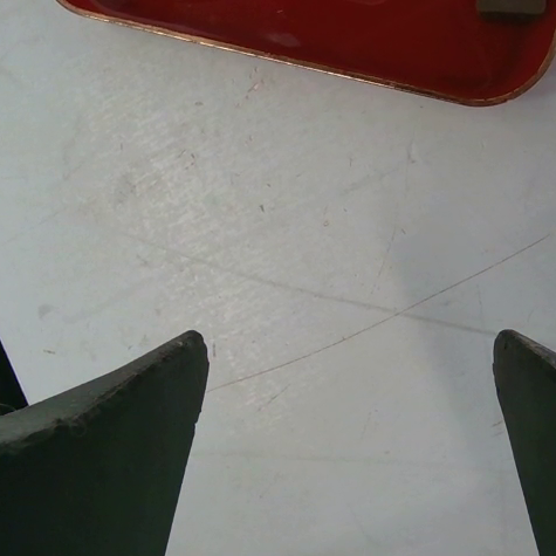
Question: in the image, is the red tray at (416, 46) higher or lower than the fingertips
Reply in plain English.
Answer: In the image, the red tray at (416, 46) appears higher than the fingertips.

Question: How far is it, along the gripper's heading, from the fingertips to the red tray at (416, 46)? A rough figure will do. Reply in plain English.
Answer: Roughly 15cm.

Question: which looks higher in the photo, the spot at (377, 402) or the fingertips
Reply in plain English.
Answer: In the photo, the fingertips appear higher than the spot at (377, 402).

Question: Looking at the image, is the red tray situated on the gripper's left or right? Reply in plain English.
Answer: That's right.

